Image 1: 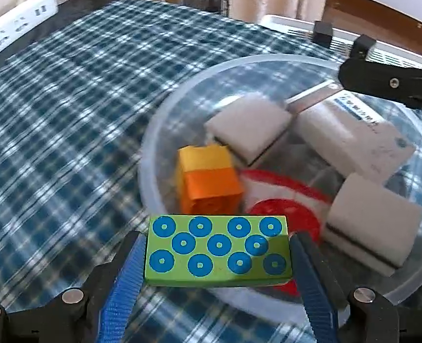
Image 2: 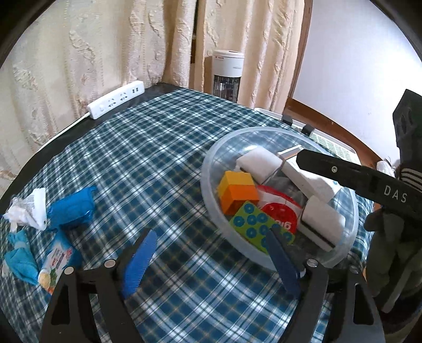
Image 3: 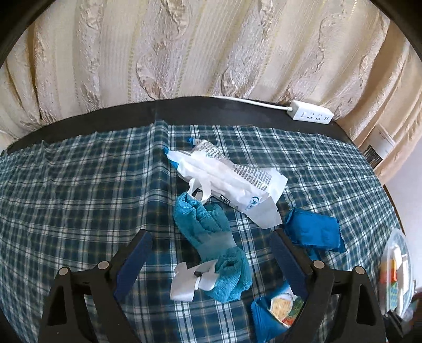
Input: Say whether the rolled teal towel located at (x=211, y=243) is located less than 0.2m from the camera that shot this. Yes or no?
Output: yes
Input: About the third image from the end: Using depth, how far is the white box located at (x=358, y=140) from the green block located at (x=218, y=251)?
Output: approximately 0.144m
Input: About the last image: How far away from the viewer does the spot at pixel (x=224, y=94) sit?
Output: approximately 0.313m
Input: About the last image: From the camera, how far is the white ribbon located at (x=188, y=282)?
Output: approximately 0.086m
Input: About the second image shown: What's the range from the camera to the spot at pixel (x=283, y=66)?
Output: approximately 0.842m
